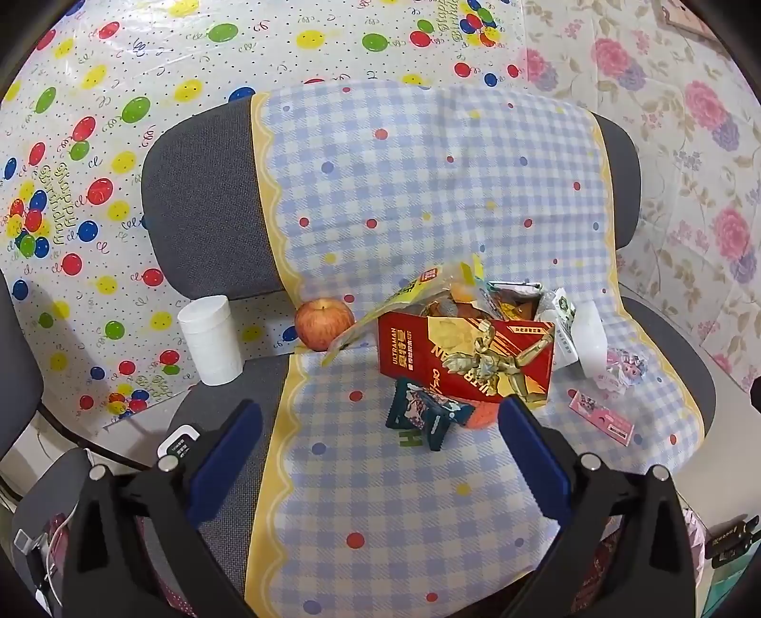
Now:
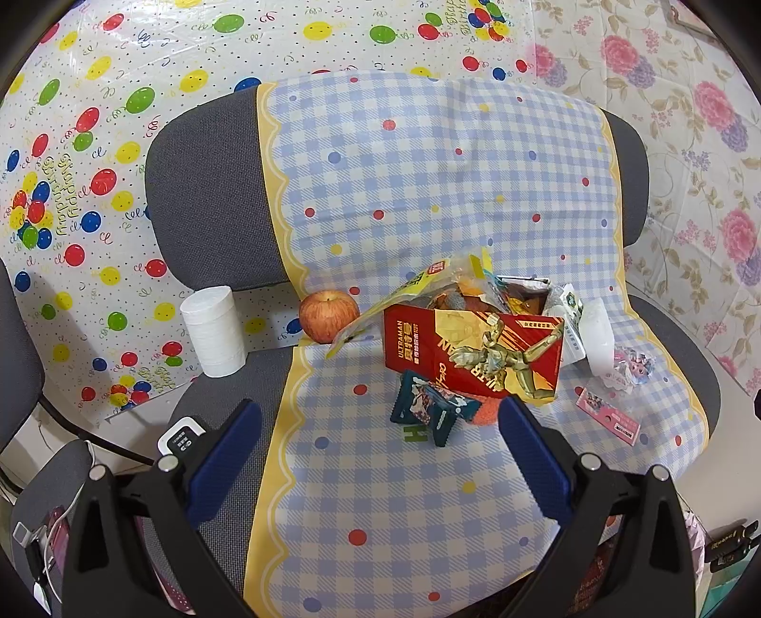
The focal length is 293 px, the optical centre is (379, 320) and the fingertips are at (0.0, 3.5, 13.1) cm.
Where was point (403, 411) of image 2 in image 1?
[398, 417]
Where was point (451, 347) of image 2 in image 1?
[444, 353]
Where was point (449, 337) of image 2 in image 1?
[441, 343]
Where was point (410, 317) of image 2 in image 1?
[404, 325]
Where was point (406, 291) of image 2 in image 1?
[400, 298]
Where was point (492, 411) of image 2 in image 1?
[486, 415]
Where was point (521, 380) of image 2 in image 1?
[513, 384]
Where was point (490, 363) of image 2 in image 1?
[483, 368]
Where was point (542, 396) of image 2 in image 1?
[534, 399]
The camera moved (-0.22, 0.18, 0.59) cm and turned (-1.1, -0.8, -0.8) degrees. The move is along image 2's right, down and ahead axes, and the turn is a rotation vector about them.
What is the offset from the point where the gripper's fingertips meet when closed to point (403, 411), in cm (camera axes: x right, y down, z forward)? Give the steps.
In image 1: (398, 417)
Lens distortion: small
Corrected for the turn = (398, 417) rotated by (1.1, 0.8, 0.8) degrees = (401, 411)
Shift in x = 401 - 403 = -2 px, too small to triangulate
Depth: about 27.3 cm
Right of the camera: about 2.3 cm
Down from the camera: about 8.8 cm
From the fingertips = (right, down, depth) - fingertips = (2.3, 8.8, 27.3) - (0.0, 3.5, 13.1) = (2.3, 5.3, 14.2) cm
Between the fingers? no
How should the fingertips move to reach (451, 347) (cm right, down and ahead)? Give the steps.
In image 1: (444, 353)
Lens distortion: small
Corrected for the turn = (444, 353) rotated by (1.1, 0.8, 0.8) degrees = (448, 348)
Shift in x = 448 - 451 = -3 px, too small to triangulate
Depth: about 26.6 cm
Right of the camera: about 6.7 cm
Down from the camera: about 2.5 cm
From the fingertips = (right, down, depth) - fingertips = (6.7, 2.5, 26.6) - (0.0, 3.5, 13.1) = (6.7, -1.0, 13.5) cm
Between the fingers? no
